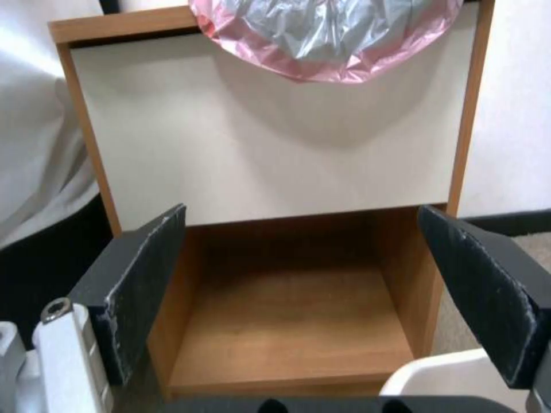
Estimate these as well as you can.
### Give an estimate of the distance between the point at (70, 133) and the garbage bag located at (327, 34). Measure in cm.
30.4 cm

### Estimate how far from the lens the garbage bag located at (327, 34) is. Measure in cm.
19.3 cm

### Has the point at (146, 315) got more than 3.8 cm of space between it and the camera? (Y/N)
Y

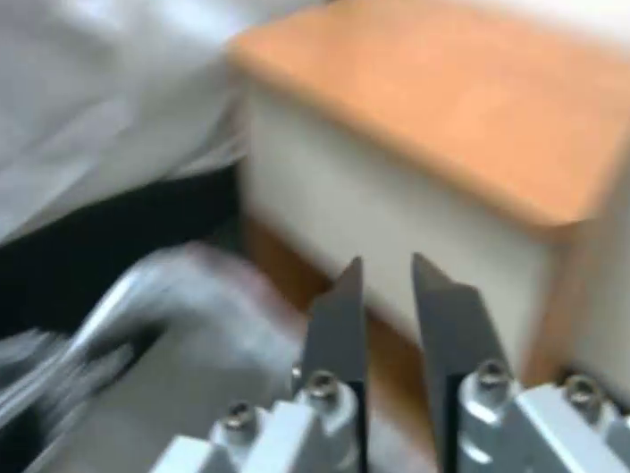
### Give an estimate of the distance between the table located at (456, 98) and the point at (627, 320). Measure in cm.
43.8 cm

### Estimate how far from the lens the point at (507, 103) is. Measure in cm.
39.9 cm

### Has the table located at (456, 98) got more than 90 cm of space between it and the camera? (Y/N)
N

